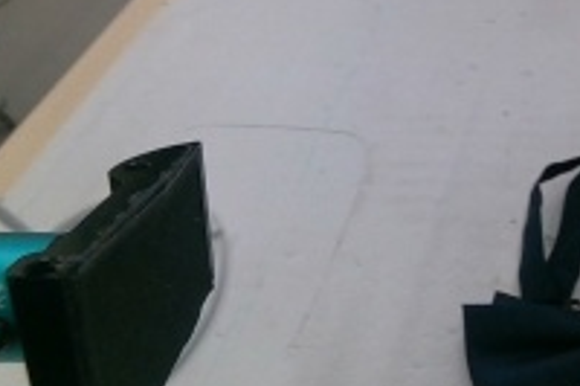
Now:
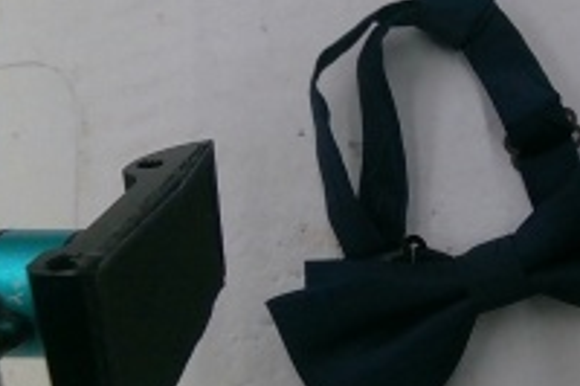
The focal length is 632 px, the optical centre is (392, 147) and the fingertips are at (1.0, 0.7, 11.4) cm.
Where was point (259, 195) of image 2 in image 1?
[472, 250]
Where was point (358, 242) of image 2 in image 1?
[535, 291]
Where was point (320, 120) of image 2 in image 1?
[533, 206]
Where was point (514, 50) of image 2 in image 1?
out of view
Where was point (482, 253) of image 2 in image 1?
out of view
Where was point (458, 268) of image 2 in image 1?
out of view
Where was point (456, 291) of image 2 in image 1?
out of view
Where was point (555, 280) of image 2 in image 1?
out of view
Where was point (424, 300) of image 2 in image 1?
[574, 334]
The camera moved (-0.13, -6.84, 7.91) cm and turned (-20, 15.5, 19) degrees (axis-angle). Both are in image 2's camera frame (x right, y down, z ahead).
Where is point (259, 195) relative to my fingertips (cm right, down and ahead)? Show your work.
In image 1: (472, 250)
Lens distortion: small
With the camera's turn undone = (472, 250) rotated by (20, -15.5, -19) degrees = (294, 27)
Parallax in y = 27 - 195 = -168 px
Pixels from centre = 27 - 147 = -120 px
Depth = (focal length * move down - pixels from centre * move ahead) / parallax = (632 * (-6.84) - (-120) * 7.91) / (-168) = (-4322.88 - (-949.2)) / (-168) = -3373.68 / (-168) = 20.1 cm
Right of the camera = (x - centre x) * depth / focal length = (259 - 392) * 20.1 / 632 = -4.2 cm
Down from the camera = (y - centre y) * depth / focal length = (195 - 147) * 20.1 / 632 = 1.5 cm
From the fingertips = (right, down, depth) - fingertips = (-4.2, 1.5, 20.1) - (1.0, 0.7, 11.4) = (-5.2, 0.8, 8.7) cm
Would the fingertips close on that exact spot? no
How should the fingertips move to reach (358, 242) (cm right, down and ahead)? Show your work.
In image 1: (535, 291)
Lens distortion: small
With the camera's turn undone = (535, 291) rotated by (20, -15.5, -19) degrees = (364, 45)
Parallax in y = 45 - 242 = -197 px
Pixels from centre = 45 - 147 = -102 px
Depth = (focal length * move down - pixels from centre * move ahead) / parallax = (632 * (-6.84) - (-102) * 7.91) / (-197) = (-4322.88 - (-806.82)) / (-197) = -3516.06 / (-197) = 17.8 cm
Right of the camera = (x - centre x) * depth / focal length = (358 - 392) * 17.8 / 632 = -1.0 cm
Down from the camera = (y - centre y) * depth / focal length = (242 - 147) * 17.8 / 632 = 2.7 cm
From the fingertips = (right, down, depth) - fingertips = (-1.0, 2.7, 17.8) - (1.0, 0.7, 11.4) = (-2.0, 2.0, 6.4) cm
Would the fingertips close on that exact spot? no
